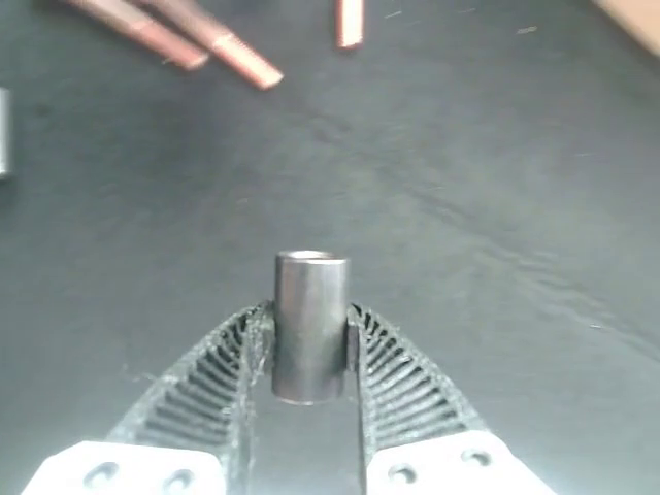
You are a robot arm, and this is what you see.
| approx. length of the sleeve (cm) | 3.9 |
